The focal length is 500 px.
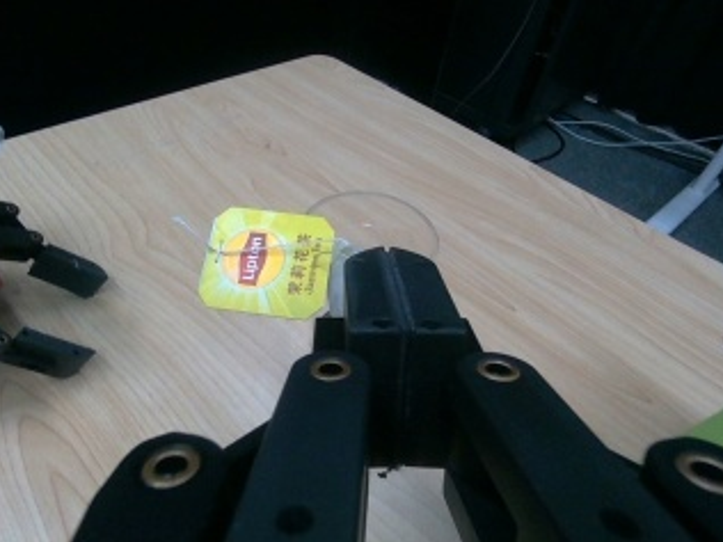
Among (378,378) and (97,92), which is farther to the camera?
(97,92)

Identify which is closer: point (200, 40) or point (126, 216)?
point (126, 216)

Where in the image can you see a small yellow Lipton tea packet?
(266, 261)

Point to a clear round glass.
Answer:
(376, 222)

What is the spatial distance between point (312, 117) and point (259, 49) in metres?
0.577

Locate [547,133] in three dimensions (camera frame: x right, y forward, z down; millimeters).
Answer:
(681, 1857, -504)

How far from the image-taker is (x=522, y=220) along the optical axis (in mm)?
441

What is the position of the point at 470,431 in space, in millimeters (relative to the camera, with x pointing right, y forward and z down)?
(15, 70, 22)

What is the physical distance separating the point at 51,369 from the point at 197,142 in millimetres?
270

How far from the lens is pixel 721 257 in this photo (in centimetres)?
145.7

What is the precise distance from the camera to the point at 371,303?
0.090 meters

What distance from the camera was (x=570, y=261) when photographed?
411 mm

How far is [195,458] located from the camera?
2.22 inches

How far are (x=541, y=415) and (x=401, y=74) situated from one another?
160.9cm

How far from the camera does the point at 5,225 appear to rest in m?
0.278

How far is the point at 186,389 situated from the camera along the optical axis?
0.281 m

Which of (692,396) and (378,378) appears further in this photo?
(692,396)

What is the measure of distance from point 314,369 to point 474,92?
1.662 meters

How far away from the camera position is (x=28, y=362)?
247 millimetres
